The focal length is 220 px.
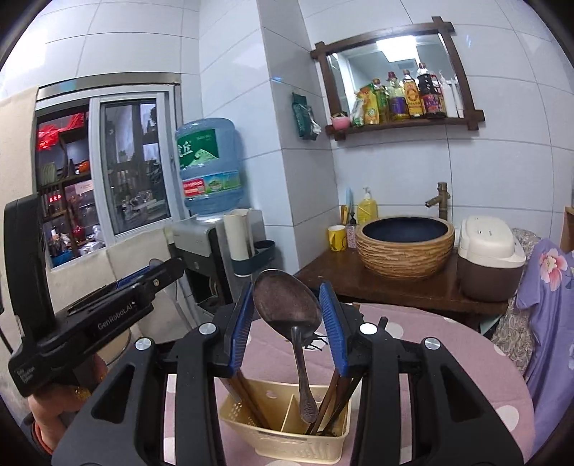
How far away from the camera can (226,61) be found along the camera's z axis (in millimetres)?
798

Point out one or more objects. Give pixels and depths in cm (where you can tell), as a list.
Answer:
- cream perforated basket (287, 436)
- dark tarnished metal spoon (285, 305): 11.9 cm
- pink tablecloth (487, 372)

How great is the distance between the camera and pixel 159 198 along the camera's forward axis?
944 millimetres

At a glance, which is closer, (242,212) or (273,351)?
(273,351)

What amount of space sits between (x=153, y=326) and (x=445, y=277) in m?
1.234

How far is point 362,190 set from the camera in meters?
1.032

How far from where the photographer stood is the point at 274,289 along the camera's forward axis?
123mm

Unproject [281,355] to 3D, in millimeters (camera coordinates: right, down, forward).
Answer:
(-14, 281, 444)

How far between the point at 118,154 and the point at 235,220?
0.690 metres

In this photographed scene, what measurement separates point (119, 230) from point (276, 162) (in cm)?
75.8

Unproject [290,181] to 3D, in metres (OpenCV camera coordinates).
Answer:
(0.010, -0.188, 0.825)

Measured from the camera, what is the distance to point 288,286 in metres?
0.125

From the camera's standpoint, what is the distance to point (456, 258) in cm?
67.6

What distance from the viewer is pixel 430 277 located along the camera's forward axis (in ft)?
2.016

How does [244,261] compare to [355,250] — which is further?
[355,250]

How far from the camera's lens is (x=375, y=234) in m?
0.843

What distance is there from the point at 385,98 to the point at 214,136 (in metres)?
0.725

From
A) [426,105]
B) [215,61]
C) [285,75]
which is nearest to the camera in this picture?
[426,105]
